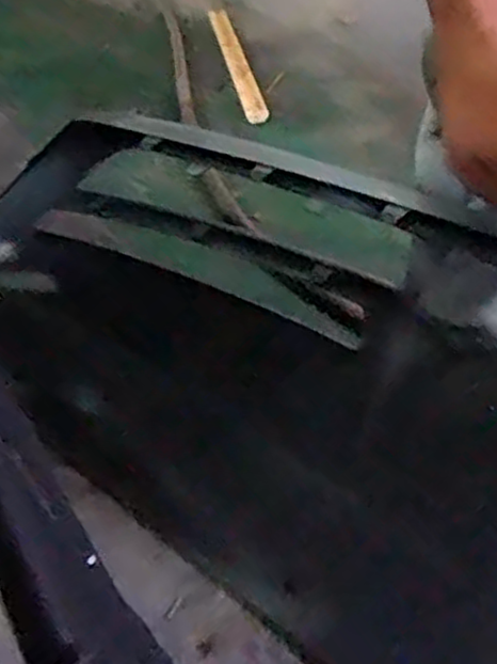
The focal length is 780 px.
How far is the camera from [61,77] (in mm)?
1375

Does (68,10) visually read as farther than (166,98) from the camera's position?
Yes

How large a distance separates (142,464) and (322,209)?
24.8 cm

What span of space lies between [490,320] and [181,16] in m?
1.102

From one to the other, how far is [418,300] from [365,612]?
23.0cm

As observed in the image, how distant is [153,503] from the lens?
623 mm

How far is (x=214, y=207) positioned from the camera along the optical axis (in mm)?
1016

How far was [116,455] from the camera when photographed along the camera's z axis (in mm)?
632

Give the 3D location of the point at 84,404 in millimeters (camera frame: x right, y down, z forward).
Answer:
(-136, 58, 647)

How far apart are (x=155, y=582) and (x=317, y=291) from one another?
0.844 feet

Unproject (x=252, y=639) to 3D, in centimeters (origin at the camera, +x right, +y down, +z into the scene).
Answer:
(0.2, 22.2, 58.2)

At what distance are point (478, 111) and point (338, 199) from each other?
200mm

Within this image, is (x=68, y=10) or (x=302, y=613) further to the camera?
(x=68, y=10)

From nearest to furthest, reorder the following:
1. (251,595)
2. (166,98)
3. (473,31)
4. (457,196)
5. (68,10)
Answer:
(473,31)
(457,196)
(251,595)
(166,98)
(68,10)

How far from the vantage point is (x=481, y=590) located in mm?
549

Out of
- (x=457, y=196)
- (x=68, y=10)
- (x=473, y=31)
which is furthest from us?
(x=68, y=10)

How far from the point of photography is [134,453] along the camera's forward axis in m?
0.632

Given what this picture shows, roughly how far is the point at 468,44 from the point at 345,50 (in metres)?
1.081

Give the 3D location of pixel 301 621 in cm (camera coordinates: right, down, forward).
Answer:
(3.8, 21.0, 58.5)

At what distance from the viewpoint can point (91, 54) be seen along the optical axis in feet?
4.653

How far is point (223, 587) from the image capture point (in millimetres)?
604

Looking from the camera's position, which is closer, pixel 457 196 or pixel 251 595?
pixel 457 196

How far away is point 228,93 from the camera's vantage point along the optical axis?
1.224 metres
